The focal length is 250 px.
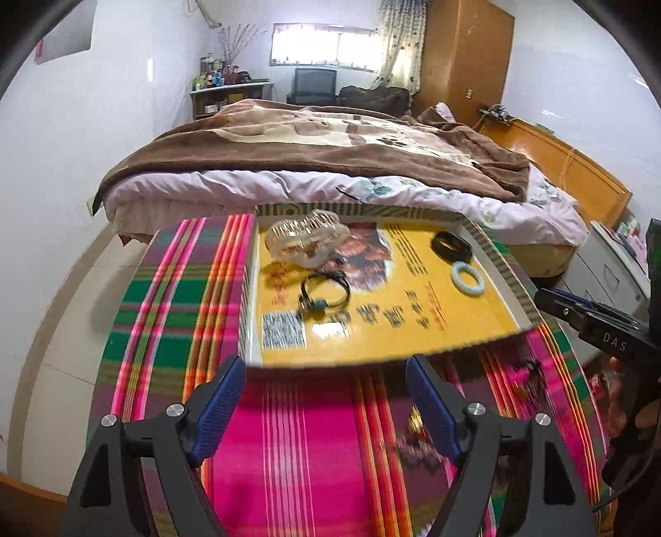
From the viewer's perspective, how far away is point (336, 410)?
18.4 centimetres

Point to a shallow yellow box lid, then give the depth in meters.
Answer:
(372, 331), 0.235 meters

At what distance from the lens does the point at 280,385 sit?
0.637ft

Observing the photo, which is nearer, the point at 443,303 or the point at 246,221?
the point at 443,303

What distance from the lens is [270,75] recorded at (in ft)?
6.164

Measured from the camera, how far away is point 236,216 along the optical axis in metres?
0.355

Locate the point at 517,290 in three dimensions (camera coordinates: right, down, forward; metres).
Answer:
(0.247, 0.001, 0.262)

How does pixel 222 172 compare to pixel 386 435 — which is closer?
pixel 386 435

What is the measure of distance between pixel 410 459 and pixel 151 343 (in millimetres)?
253

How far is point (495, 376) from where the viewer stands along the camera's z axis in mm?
209

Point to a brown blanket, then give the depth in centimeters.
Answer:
[331, 157], 69.2 centimeters

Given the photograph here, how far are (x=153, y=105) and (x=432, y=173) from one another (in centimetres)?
192.0

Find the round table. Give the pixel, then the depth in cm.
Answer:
(174, 331), 21.5 cm

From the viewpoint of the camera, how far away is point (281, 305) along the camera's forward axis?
24.7 cm

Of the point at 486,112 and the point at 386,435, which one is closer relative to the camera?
the point at 386,435

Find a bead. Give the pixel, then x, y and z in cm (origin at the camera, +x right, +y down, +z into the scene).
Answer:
[324,293], at (-0.3, 0.5, 26.1)

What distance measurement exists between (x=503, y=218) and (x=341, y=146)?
1.966ft

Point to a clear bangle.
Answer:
[306,242]

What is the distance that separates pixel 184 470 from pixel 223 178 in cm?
64.0

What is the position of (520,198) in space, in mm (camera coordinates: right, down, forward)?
(747, -351, 725)

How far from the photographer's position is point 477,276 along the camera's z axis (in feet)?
0.983

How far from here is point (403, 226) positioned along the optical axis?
14.47 inches

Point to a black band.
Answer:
[451, 246]
